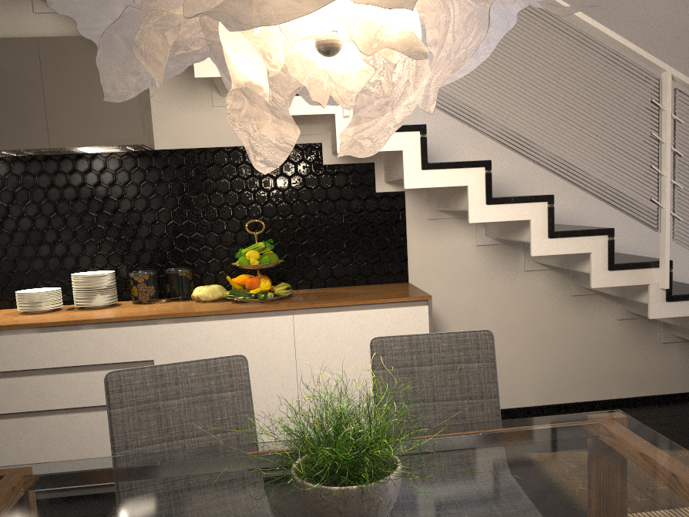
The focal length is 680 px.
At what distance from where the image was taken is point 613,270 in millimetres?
3200

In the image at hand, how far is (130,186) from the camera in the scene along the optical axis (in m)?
3.81

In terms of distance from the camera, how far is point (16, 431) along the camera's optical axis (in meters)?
3.27

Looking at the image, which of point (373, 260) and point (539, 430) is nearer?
point (539, 430)

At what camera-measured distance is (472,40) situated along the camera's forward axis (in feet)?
4.16

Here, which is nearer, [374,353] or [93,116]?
[374,353]

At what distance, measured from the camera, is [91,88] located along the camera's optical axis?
11.2 ft

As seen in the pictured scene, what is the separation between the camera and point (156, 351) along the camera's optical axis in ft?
10.8

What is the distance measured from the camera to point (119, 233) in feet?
12.5

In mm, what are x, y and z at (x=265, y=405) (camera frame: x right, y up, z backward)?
(-394, -734, -3378)

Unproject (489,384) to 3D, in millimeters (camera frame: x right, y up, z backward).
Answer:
(494, -427, -2288)

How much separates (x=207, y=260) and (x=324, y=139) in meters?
0.95

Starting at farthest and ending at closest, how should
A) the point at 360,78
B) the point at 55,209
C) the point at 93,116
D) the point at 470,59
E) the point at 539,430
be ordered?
the point at 55,209
the point at 93,116
the point at 539,430
the point at 470,59
the point at 360,78

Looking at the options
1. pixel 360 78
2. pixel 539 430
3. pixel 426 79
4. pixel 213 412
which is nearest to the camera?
pixel 426 79

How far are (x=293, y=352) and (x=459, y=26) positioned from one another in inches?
91.3

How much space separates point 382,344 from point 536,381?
2.19 m

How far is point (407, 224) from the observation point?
4.00 meters

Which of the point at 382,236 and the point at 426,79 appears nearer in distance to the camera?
the point at 426,79

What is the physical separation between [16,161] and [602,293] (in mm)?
3452

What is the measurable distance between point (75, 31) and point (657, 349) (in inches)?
152

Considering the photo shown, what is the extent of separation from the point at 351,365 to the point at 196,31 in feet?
7.31

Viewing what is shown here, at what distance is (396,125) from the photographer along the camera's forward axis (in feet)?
4.63

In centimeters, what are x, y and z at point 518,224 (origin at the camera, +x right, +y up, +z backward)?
(88, 17, -346)
